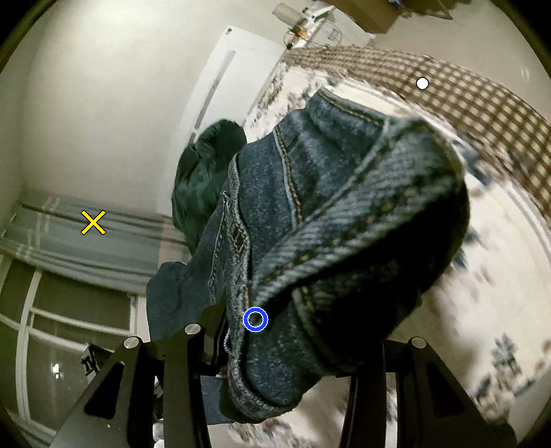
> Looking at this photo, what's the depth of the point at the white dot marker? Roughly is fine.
About 7 inches.
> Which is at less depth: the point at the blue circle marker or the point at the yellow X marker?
The point at the blue circle marker.
